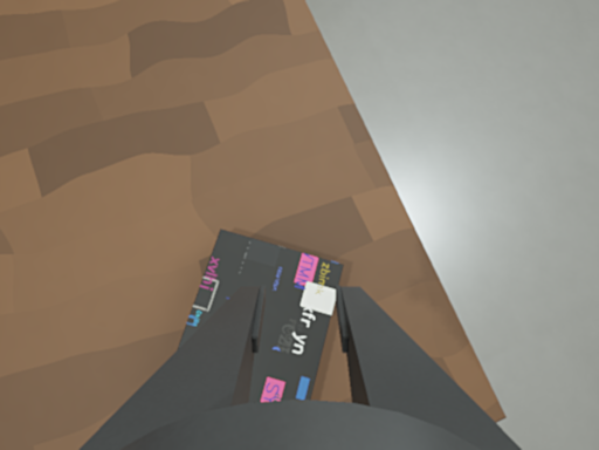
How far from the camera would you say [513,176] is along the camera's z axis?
1.318 metres

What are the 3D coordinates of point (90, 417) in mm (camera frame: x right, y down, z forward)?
(-176, 162, 347)

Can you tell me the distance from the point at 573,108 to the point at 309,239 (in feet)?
4.711

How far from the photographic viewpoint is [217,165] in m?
0.428

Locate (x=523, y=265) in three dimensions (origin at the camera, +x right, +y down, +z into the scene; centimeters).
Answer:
(66.5, 12.0, 122.7)

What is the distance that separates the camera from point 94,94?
441 millimetres

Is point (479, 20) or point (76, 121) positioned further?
point (479, 20)

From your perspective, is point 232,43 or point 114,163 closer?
point 114,163

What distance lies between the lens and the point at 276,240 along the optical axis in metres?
0.408

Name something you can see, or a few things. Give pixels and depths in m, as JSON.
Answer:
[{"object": "box", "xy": [286, 309], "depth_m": 0.358}]

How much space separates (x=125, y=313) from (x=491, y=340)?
3.501ft

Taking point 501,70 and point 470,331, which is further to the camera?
point 501,70

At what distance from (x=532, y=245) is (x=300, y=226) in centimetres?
109.4

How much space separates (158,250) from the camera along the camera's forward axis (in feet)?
1.298

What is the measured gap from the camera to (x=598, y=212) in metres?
1.303

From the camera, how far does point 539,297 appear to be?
120.1 cm

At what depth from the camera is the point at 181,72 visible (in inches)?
18.07

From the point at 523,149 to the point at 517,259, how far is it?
37.9cm
